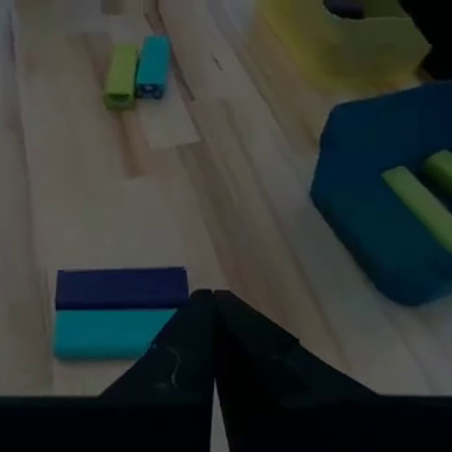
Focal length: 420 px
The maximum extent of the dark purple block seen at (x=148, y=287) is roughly 7.5 cm.
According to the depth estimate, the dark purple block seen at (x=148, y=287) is 24.7 cm from the camera.
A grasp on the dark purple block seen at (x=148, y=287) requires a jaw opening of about 2.3 cm.
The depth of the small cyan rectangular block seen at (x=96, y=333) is 23.0 cm.
